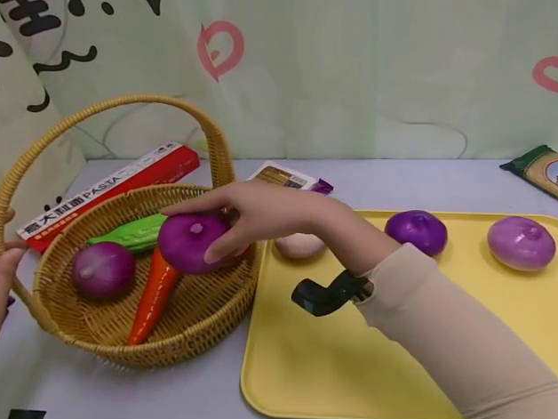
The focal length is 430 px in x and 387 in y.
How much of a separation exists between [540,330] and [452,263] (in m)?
0.129

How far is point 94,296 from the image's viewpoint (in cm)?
55.0

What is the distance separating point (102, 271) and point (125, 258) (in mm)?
28

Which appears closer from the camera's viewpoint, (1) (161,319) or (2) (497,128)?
(1) (161,319)

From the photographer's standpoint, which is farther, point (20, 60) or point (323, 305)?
point (20, 60)

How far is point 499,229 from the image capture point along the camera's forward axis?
54.2cm

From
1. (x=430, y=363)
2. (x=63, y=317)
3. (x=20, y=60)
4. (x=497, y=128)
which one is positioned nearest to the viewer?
(x=430, y=363)

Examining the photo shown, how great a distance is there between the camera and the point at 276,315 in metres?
0.523

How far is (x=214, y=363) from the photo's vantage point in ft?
1.642

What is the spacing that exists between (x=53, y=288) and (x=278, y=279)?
0.854 feet

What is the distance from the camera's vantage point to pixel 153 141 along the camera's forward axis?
2.468 ft

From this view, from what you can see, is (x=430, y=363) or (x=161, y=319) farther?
(x=161, y=319)

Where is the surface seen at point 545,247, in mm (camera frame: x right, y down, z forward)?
(327, 51, 515)

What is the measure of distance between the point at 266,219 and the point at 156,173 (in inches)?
14.88

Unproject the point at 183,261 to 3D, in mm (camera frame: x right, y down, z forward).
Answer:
(-89, 53, 419)

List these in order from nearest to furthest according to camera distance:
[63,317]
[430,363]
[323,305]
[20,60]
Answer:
1. [430,363]
2. [323,305]
3. [63,317]
4. [20,60]

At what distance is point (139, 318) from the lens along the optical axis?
51.8 centimetres

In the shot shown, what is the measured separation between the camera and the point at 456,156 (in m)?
0.719

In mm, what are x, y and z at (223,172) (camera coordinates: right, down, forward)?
(-68, -52, 534)

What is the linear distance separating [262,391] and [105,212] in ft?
1.052

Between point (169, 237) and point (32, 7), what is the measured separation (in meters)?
0.448

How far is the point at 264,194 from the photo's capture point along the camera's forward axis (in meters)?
0.382

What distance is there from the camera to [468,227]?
0.588 meters
